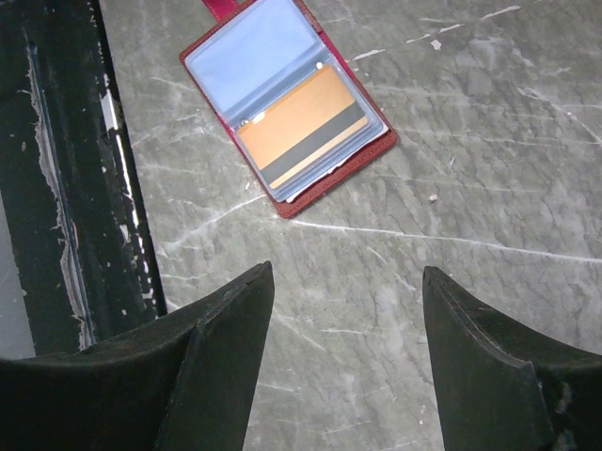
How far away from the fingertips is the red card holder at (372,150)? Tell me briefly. About 16.3 cm from the red card holder.
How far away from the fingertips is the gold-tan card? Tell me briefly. About 17.5 cm from the gold-tan card.
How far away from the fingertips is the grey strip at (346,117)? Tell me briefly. About 16.9 cm from the grey strip.
